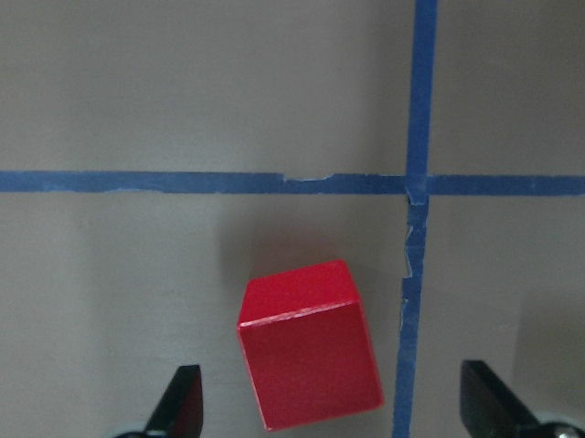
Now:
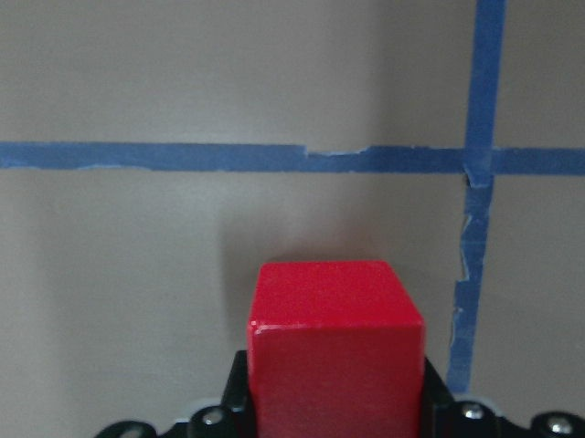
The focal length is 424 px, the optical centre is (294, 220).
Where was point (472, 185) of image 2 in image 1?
[412, 203]
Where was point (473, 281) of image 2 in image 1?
[415, 277]
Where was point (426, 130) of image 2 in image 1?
[376, 162]
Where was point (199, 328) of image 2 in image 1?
[200, 319]
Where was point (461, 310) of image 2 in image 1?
[407, 301]
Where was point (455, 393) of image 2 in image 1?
[405, 368]
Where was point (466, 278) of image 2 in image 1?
[410, 275]
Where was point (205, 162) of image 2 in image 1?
[205, 186]
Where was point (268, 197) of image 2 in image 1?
[255, 213]
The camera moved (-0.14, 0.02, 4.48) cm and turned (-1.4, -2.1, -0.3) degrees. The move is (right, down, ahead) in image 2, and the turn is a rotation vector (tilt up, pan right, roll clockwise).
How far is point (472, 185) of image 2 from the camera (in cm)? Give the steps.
Same point in image 1: (412, 203)
Lens distortion: small
Without the rotation = (412, 203) rotated by (1.4, 2.1, 0.3) degrees = (429, 193)
Disparity in x = 429 - 472 = -43 px
Pixels from centre = 429 - 294 = 135 px
Depth = (focal length · move right - pixels from centre · move ahead) / disparity = (424 · (-0.14) - 135 · 4.48) / (-43) = (-59.36 - 604.8) / (-43) = -664.16 / (-43) = 15.4 cm
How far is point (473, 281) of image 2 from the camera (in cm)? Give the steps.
Same point in image 1: (415, 277)
Lens distortion: small
Without the rotation = (415, 277) rotated by (1.4, 2.1, 0.3) degrees = (431, 268)
Disparity in x = 431 - 473 = -42 px
Pixels from centre = 431 - 294 = 137 px
Depth = (focal length · move right - pixels from centre · move ahead) / disparity = (424 · (-0.14) - 137 · 4.48) / (-42) = (-59.36 - 613.76) / (-42) = -673.12 / (-42) = 16.0 cm
